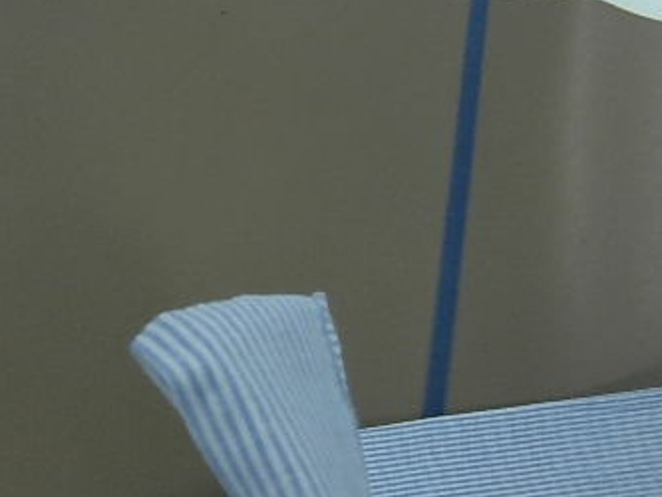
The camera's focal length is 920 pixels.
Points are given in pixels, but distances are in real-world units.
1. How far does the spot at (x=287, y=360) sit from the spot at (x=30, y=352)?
About 281 mm, straight-line.
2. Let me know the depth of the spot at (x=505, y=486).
Estimated at 427 mm.
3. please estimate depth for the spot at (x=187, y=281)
That's 462 mm.
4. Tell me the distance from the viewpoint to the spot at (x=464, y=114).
I'd estimate 514 mm.
